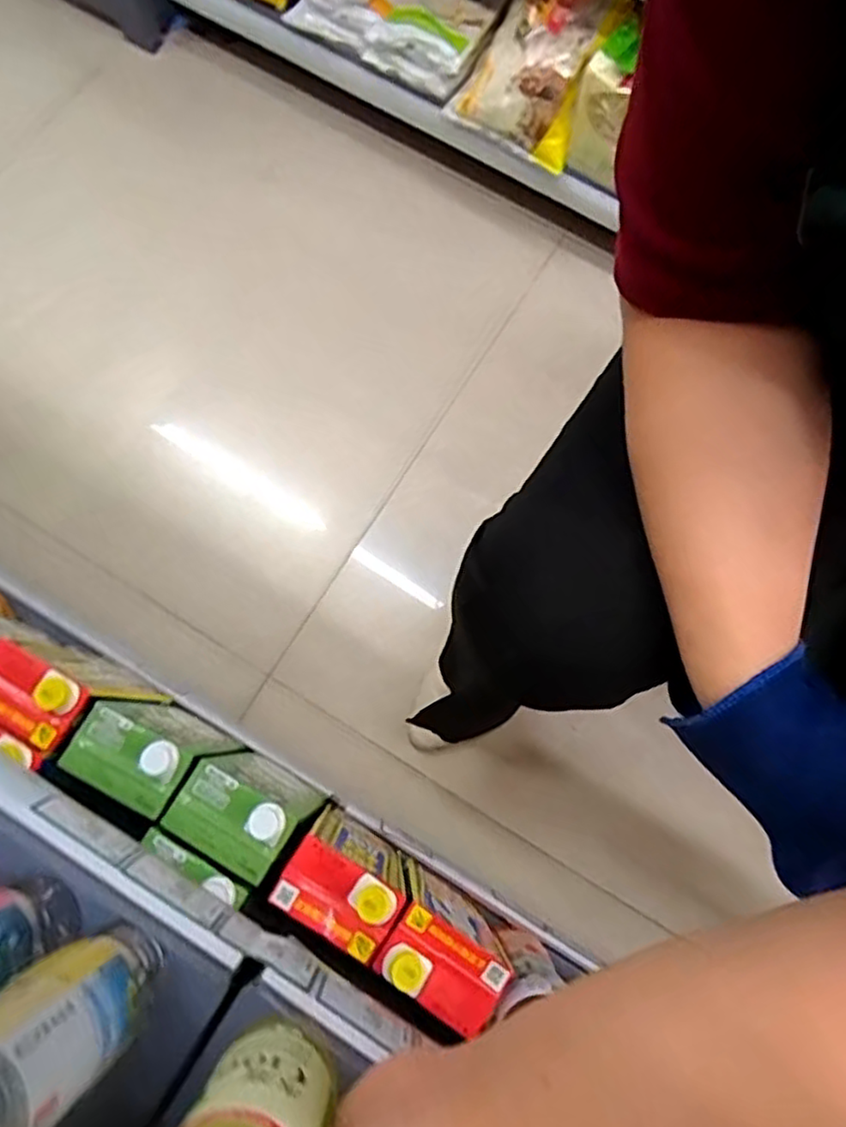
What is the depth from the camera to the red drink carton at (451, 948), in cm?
57.7
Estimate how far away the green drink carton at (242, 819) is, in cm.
59.0
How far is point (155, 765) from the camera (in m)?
0.582
